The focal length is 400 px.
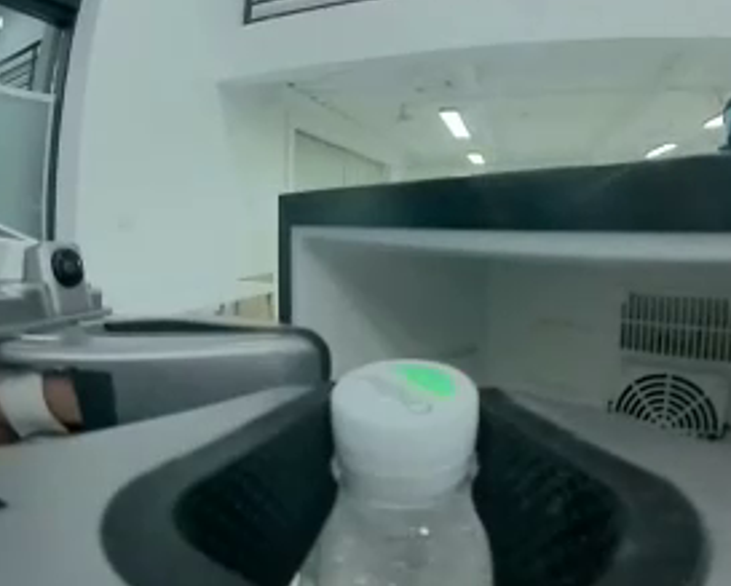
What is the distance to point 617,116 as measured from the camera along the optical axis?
435.4 cm

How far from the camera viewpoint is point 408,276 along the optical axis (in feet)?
1.04

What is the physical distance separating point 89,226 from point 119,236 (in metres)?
0.23

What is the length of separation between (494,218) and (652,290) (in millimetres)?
215

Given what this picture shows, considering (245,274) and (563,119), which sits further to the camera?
(563,119)

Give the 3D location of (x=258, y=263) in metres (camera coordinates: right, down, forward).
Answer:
(-1.028, -0.260, 3.851)

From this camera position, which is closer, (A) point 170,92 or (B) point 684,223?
(B) point 684,223

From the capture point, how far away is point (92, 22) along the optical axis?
1.89 meters

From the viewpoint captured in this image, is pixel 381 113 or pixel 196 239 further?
pixel 381 113

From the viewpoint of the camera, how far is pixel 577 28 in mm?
1920

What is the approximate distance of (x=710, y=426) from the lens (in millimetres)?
237

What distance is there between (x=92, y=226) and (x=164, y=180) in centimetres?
65.7

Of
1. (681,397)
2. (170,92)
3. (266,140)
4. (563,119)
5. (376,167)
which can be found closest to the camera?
(681,397)

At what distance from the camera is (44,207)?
2145mm

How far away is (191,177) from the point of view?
291.4 cm

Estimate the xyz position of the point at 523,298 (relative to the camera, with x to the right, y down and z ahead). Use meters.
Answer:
(0.145, 0.009, 0.357)

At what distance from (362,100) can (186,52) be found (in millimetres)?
2266

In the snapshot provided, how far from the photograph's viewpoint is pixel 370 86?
12.445 feet

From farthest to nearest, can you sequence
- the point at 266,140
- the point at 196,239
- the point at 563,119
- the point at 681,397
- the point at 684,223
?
the point at 563,119, the point at 266,140, the point at 196,239, the point at 681,397, the point at 684,223

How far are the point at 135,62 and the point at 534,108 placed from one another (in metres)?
4.40

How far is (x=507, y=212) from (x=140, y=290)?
2971 mm

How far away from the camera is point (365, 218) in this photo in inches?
7.85

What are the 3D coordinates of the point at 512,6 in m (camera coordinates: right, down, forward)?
(0.942, -1.830, 2.038)
